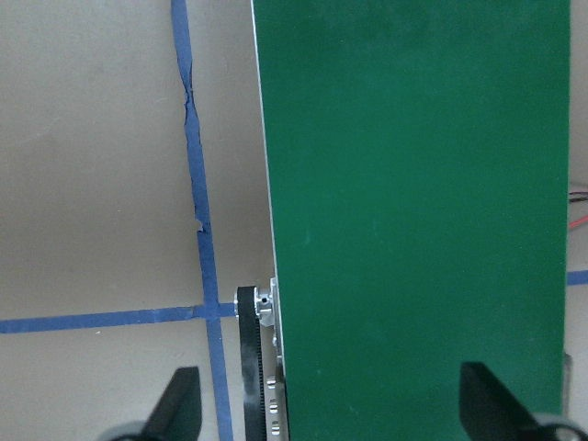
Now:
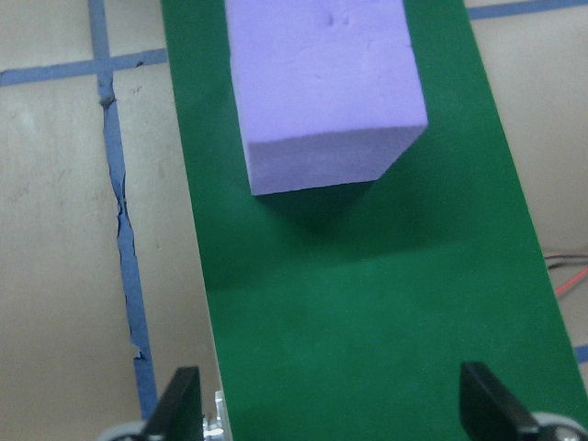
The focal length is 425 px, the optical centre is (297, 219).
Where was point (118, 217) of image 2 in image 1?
[186, 105]
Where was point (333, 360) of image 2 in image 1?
[369, 266]
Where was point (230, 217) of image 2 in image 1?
[297, 137]
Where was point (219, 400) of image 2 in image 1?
[273, 284]
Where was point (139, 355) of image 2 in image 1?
[201, 228]
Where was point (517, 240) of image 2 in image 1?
[551, 187]
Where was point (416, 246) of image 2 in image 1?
[459, 182]
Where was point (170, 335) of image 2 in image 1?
[228, 216]
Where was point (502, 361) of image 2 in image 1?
[507, 285]
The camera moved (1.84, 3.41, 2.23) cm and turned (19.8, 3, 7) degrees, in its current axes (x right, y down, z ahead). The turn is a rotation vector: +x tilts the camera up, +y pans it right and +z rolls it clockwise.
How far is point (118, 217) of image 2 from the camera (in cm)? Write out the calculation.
Match in image 1: (186, 105)
Lens distortion: small
Without the rotation = (186, 105) rotated by (-19.8, -3, -7) degrees = (161, 269)
Disparity in y = 269 - 217 = 52 px
Pixels from centre = 269 - 219 = 50 px
Depth = (focal length · move down - pixels from centre · move ahead) / disparity = (425 · 3.41 - 50 · 2.23) / 52 = (1449.25 - 111.5) / 52 = 1337.75 / 52 = 25.7 cm
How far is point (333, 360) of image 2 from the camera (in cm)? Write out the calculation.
Match in image 1: (369, 266)
Lens distortion: small
Without the rotation = (369, 266) rotated by (-19.8, -3, -7) degrees = (368, 417)
Disparity in y = 417 - 360 = 57 px
Pixels from centre = 417 - 219 = 198 px
Depth = (focal length · move down - pixels from centre · move ahead) / disparity = (425 · 3.41 - 198 · 2.23) / 57 = (1449.25 - 441.54) / 57 = 1007.71 / 57 = 17.7 cm
